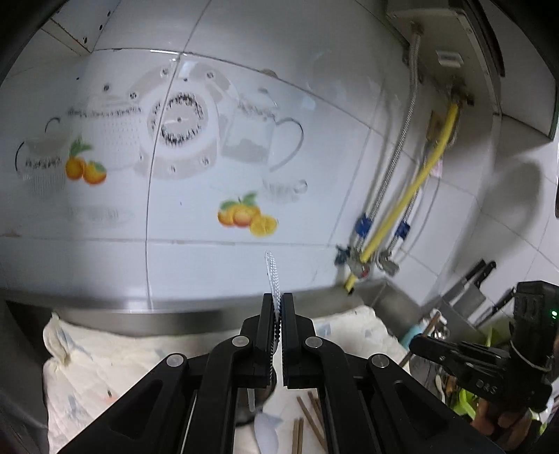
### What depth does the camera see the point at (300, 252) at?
402 millimeters.

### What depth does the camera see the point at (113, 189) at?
200 millimeters.

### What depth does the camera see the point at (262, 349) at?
79 millimeters.

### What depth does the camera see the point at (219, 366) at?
65 millimeters.

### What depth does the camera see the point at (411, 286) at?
563 millimeters.

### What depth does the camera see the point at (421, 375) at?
420 millimeters.

